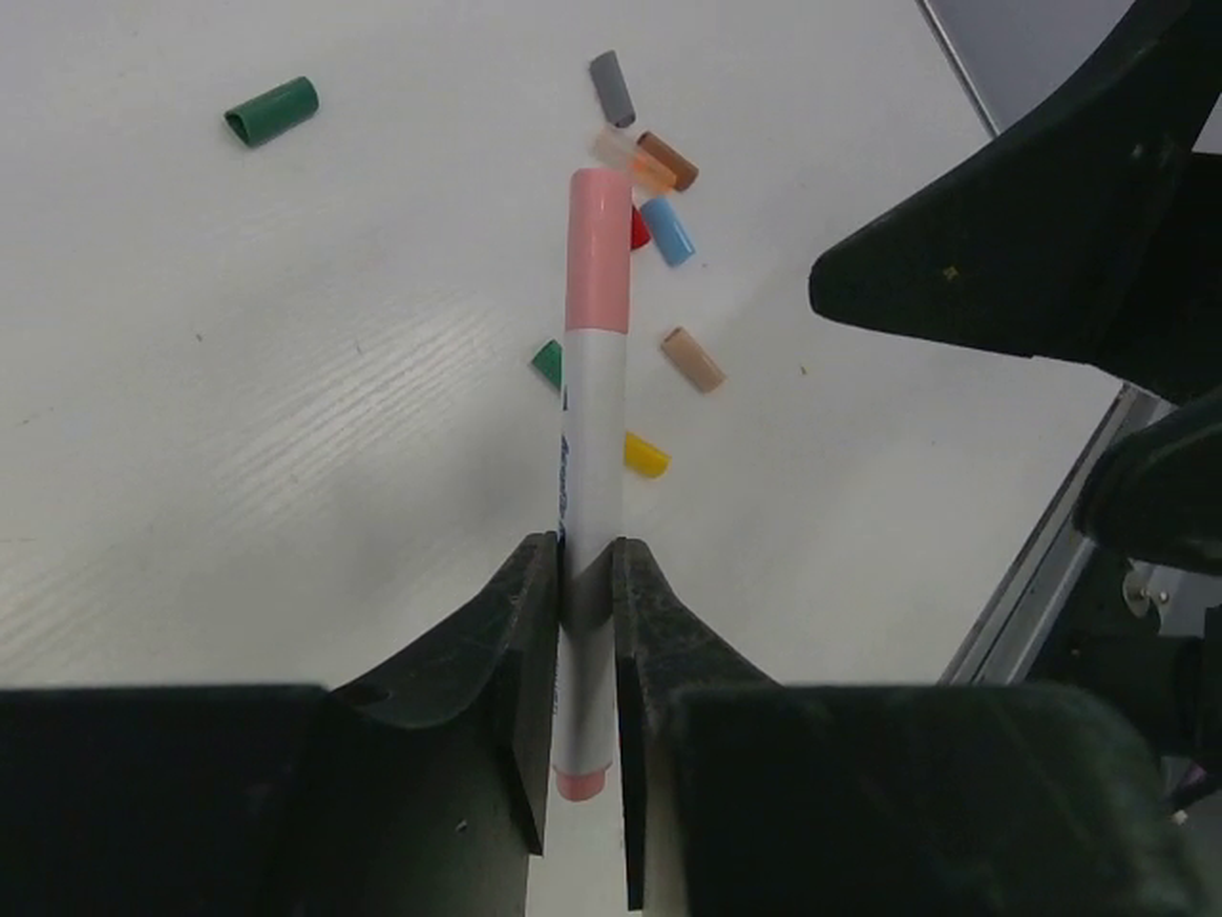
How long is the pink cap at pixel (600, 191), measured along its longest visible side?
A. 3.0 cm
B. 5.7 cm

A

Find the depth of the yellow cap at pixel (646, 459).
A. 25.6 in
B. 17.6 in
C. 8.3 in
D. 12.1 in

D

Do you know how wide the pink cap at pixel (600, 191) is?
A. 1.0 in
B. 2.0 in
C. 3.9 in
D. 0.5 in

D

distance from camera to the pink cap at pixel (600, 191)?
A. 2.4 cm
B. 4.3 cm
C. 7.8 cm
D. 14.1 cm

D

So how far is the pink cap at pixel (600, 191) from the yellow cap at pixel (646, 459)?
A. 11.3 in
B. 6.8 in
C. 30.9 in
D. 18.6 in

B

